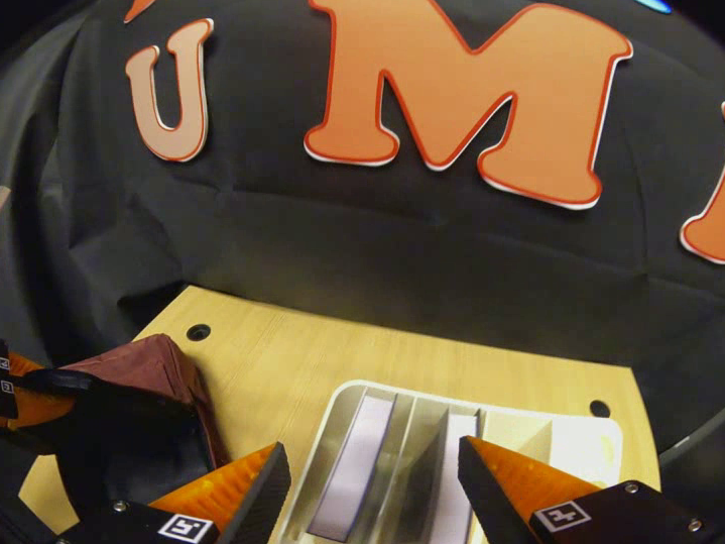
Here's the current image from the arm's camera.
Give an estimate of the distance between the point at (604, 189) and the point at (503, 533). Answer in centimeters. 37.3 centimeters
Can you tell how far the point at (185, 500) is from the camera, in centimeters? 7.2 centimeters
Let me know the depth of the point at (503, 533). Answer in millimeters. 67 millimeters
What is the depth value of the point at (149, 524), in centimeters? 4.8 centimeters
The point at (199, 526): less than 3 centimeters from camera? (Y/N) N
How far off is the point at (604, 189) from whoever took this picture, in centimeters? 28.7 centimeters
